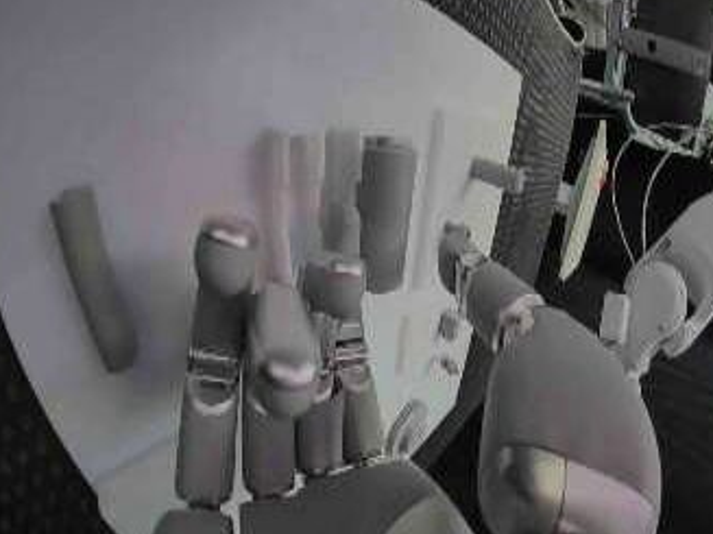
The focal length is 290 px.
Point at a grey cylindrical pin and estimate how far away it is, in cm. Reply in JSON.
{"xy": [389, 164], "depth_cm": 12.3}
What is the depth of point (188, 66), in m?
0.074
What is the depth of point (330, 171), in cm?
13.0
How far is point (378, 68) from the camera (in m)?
0.133
